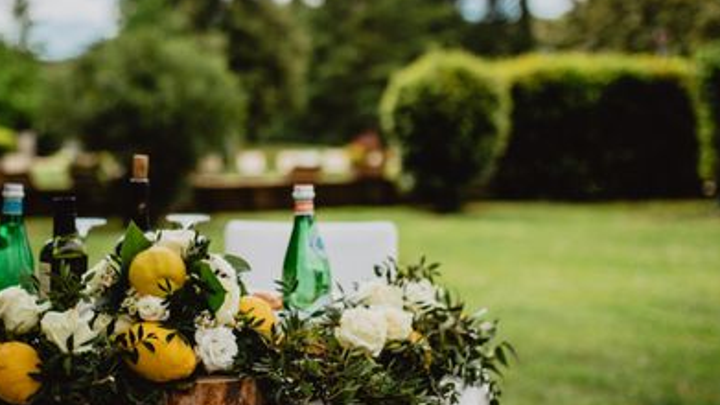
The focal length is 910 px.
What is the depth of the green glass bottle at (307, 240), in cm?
247.9
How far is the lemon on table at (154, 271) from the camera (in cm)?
182.9
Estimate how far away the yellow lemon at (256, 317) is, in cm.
191.0
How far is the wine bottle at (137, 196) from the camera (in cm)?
234.4
